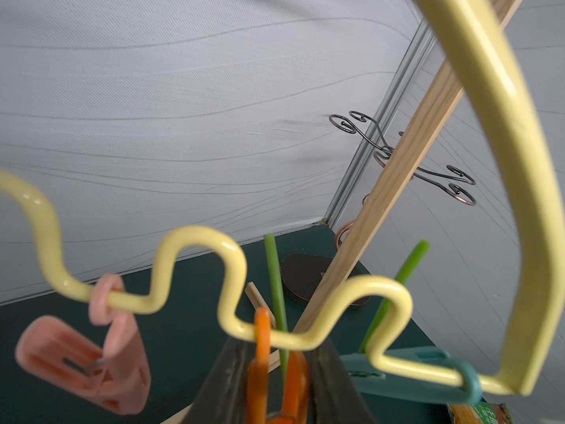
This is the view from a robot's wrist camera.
Between the spot at pixel (302, 220) and the spot at pixel (496, 238), which is at greater depth?
A: the spot at pixel (496, 238) B: the spot at pixel (302, 220)
Answer: B
Is the camera closer to the spot at pixel (553, 381) than to the spot at pixel (350, 401)?
A: No B: Yes
Answer: A
Quick one: depth of the spot at pixel (69, 9)?
A: 4.5 inches B: 9.8 inches
Answer: B
how far the spot at pixel (496, 238) from the spot at pixel (302, 220)
A: 26.8 inches B: 16.8 inches
Answer: B
camera to the spot at pixel (66, 44) distance pls
A: 18.1 inches B: 10.4 inches C: 31.5 inches
Answer: B
